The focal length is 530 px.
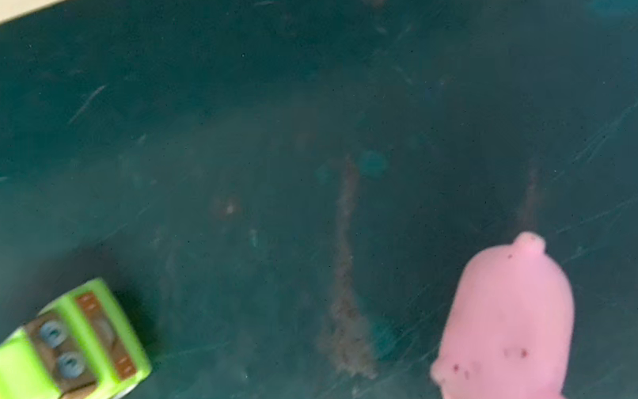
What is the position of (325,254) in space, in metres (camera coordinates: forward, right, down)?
(0.157, 0.004, 0.014)

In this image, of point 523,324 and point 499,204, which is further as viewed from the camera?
point 499,204

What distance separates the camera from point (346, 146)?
0.157 metres

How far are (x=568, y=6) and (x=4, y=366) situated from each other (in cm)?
17.0

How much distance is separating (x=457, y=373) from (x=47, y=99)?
147 millimetres

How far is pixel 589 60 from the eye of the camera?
13.8 cm

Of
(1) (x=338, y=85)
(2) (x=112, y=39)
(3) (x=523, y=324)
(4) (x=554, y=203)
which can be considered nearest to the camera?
(3) (x=523, y=324)

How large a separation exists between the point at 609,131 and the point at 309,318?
0.098m

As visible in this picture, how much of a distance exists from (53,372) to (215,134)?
0.070 metres

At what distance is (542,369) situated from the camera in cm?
11.6

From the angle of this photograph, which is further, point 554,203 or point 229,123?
point 229,123

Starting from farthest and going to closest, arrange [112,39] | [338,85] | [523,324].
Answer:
[112,39]
[338,85]
[523,324]

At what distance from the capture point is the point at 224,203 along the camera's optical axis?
0.167 m

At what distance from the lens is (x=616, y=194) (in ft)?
0.440

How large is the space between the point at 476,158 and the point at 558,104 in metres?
0.027

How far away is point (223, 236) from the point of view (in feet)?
0.544

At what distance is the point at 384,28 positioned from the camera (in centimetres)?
15.6

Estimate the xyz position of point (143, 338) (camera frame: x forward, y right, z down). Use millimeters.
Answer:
(171, -49, 38)

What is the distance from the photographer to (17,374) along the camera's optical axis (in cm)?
14.6

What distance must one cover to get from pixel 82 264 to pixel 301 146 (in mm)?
75

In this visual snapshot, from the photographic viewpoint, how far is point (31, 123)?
0.612 ft

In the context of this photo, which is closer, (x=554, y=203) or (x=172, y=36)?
(x=554, y=203)

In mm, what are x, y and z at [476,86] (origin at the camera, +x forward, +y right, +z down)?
(147, 46, -31)
